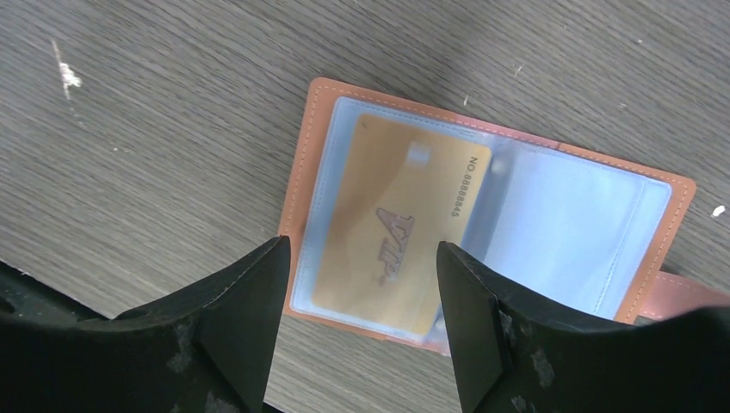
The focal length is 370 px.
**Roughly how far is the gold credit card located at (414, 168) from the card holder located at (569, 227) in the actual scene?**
The Euclidean distance from the gold credit card located at (414, 168) to the card holder located at (569, 227) measures 6.8cm.

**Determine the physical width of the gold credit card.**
To fit around the gold credit card, the fingers should spread 5.3cm.

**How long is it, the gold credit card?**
A ruler laid along the gold credit card would read about 8.5cm.

